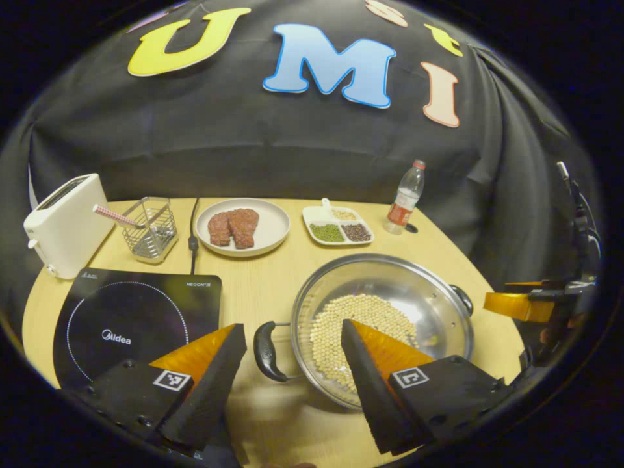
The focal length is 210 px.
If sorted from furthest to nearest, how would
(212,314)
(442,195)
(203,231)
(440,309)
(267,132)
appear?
(442,195), (267,132), (203,231), (440,309), (212,314)

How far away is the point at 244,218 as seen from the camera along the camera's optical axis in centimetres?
45.2

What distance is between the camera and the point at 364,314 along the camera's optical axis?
292 millimetres

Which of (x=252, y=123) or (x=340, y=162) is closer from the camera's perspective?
(x=252, y=123)

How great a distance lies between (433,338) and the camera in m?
0.245

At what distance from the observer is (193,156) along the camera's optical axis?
0.455 m

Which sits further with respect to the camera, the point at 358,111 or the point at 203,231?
the point at 358,111

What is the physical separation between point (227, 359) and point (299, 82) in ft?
2.036

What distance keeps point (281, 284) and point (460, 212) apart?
900mm

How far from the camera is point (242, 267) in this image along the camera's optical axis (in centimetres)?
36.0

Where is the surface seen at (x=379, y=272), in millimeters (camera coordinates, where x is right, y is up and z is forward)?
(112, -69, 321)

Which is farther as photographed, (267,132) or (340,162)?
(340,162)

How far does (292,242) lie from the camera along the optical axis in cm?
44.1

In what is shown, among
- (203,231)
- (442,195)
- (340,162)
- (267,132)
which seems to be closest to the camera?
(203,231)

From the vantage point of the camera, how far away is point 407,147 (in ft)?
1.880

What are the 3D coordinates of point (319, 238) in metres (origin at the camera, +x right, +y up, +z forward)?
(0.016, -0.010, 0.444)

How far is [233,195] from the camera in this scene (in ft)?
1.866

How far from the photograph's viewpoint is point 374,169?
0.605 meters

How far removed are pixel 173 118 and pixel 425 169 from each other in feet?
2.644

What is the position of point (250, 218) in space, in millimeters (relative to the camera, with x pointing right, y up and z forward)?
(-141, 40, 461)

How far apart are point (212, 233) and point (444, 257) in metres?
0.581

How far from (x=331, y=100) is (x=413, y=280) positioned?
0.527 metres

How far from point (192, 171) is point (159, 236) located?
265mm
